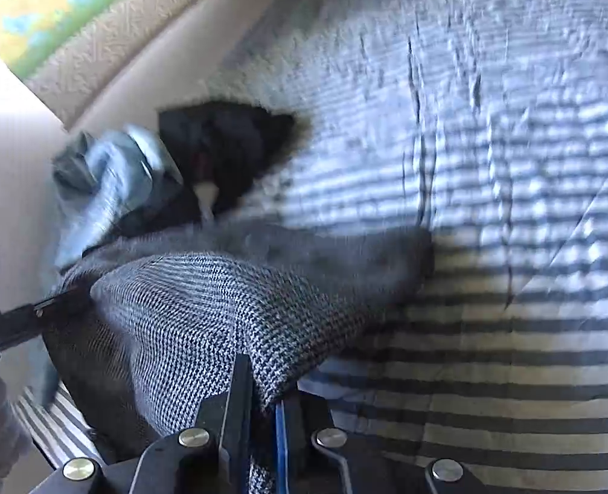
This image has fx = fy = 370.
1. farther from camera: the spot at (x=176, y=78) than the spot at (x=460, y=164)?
Yes
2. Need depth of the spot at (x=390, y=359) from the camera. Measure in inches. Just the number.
10.1
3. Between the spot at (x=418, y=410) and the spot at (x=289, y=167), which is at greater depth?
spot at (x=289, y=167)
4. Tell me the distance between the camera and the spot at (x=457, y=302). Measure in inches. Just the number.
10.0
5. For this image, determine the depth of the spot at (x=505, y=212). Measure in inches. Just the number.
10.6
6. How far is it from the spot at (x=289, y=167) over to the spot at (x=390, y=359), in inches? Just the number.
11.5
